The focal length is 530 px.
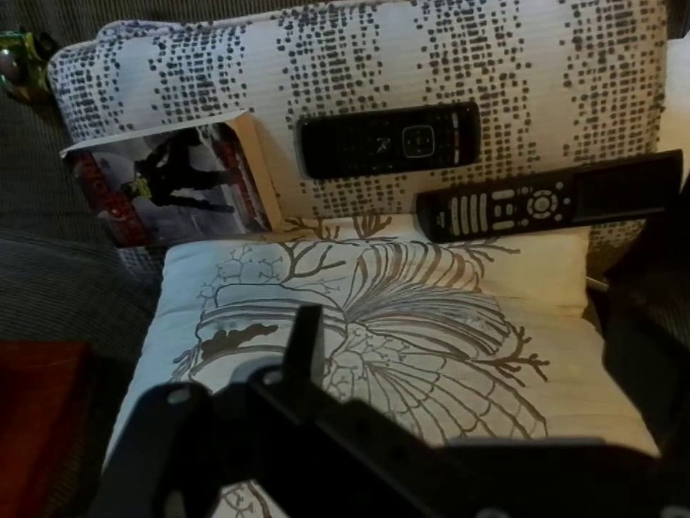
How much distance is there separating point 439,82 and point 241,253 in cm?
22.8

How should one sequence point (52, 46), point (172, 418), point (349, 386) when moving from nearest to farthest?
1. point (172, 418)
2. point (349, 386)
3. point (52, 46)

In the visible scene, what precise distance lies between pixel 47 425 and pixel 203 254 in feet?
0.679

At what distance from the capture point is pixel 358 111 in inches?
17.88

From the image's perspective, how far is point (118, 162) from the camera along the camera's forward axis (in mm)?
478

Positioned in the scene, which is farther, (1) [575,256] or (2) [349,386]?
(1) [575,256]

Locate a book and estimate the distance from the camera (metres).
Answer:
(171,183), 0.480 metres

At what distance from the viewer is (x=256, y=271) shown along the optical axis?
1.522ft

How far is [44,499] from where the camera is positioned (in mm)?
454

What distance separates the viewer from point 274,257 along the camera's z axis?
47.3cm

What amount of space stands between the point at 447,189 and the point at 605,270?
0.293m

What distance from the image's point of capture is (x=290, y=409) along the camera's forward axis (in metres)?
0.104

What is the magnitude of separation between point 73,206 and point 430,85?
0.493 meters

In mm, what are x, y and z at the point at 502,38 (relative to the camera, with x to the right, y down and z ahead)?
(133, -185, 438)

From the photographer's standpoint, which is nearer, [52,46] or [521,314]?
[521,314]

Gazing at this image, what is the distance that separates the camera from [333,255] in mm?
468

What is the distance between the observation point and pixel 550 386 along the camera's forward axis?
1.222ft

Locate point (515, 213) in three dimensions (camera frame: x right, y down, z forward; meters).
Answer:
(0.153, -0.041, 0.467)
